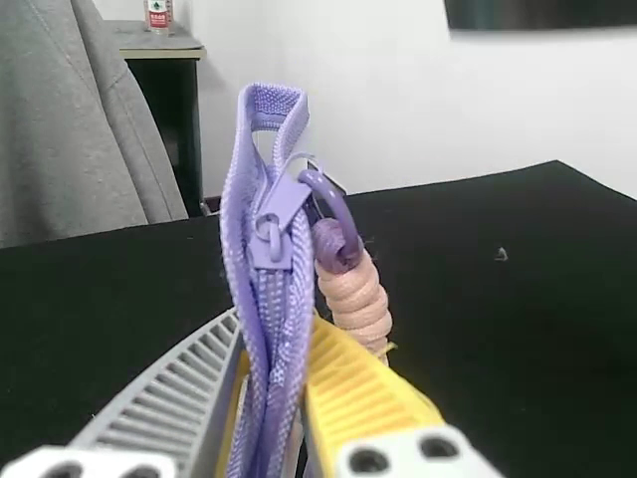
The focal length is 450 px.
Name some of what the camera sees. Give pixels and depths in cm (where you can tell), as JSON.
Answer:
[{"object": "purple ring", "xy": [332, 215]}, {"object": "zip slider", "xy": [271, 240], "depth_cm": 10.9}, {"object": "pink coiled cord", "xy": [353, 300]}]

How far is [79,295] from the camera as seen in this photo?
38.0cm

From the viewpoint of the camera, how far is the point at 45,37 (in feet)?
1.359

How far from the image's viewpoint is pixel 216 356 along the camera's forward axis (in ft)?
0.354

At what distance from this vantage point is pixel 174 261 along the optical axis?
16.84 inches

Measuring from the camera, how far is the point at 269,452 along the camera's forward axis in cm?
10.3

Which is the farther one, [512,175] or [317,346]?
[512,175]

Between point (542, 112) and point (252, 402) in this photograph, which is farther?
point (542, 112)

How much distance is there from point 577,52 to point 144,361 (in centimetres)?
66.4

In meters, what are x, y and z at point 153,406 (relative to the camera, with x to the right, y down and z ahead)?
(-0.030, 0.033, 0.087)

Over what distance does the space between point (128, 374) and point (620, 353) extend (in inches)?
14.78

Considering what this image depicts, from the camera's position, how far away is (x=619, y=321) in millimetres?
393

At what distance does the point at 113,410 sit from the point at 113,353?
10.69 inches

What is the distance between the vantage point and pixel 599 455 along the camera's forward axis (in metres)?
0.283

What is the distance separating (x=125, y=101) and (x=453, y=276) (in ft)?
1.257

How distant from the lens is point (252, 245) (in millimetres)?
110

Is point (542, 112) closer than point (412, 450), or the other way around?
point (412, 450)

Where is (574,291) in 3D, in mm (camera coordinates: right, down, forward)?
(250, 55, 425)
